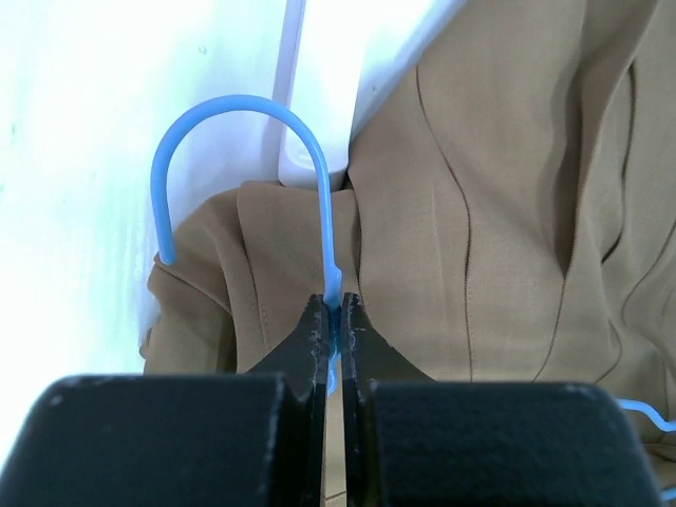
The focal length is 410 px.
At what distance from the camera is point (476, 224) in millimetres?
186

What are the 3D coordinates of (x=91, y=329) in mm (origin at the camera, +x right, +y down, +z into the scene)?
(-111, 32, 181)

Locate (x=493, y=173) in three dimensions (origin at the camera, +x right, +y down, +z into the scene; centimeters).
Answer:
(7.2, -3.9, 19.4)

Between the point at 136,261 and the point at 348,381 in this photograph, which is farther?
the point at 136,261

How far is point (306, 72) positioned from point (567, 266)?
6.10 inches

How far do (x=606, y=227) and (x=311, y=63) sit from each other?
0.573ft

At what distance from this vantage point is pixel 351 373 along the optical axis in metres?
0.081

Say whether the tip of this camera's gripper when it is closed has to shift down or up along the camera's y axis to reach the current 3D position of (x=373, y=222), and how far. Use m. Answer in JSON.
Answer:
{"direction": "up", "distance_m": 0.032}

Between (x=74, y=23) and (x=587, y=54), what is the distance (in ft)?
0.770

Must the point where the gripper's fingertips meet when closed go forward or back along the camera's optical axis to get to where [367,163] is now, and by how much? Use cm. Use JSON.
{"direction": "forward", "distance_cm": 3.5}

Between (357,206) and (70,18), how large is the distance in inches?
5.51

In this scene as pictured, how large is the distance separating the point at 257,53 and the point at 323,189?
0.288 ft

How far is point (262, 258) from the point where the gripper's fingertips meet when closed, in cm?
3.3

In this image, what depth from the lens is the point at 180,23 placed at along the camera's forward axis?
0.575 ft

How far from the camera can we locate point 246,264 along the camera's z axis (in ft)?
0.512

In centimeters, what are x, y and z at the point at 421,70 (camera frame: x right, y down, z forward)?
(3.7, -8.5, 18.8)

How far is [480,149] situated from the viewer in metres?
0.192

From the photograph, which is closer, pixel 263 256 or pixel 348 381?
pixel 348 381

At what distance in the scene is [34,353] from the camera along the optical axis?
17.7cm

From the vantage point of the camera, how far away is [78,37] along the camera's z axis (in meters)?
0.167

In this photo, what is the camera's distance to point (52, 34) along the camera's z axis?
165 mm

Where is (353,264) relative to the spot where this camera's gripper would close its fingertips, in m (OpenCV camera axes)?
(0.007, -0.014, 0.023)

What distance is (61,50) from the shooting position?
0.167m

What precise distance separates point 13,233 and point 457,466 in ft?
0.666
